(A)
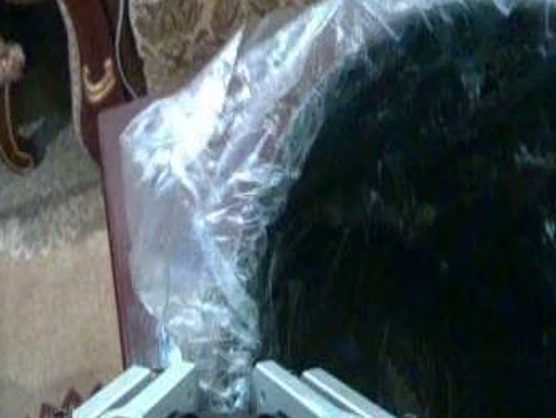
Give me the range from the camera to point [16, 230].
4.6 ft
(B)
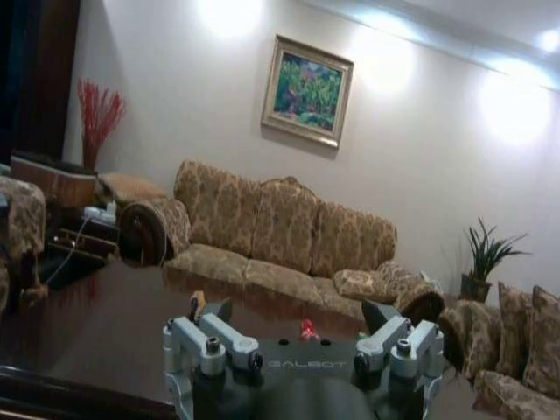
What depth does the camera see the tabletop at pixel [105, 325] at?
2.9 ft
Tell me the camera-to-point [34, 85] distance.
7.7 ft
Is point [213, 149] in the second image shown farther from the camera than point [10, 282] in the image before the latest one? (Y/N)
Y
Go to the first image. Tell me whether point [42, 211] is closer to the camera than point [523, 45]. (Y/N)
N
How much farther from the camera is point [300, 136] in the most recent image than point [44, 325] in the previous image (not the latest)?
5.3 ft
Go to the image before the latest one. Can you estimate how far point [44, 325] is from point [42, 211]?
1.0 ft
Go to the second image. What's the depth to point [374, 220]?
8.6 ft
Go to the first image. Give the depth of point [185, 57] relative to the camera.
4.3 ft
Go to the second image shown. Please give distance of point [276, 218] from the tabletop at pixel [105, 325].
5.7 ft
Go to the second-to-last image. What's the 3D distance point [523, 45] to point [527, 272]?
0.3 ft
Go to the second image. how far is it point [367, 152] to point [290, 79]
3.1 ft
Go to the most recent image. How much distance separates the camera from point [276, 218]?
8.4 ft
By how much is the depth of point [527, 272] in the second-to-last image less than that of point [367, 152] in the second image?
8.4 ft
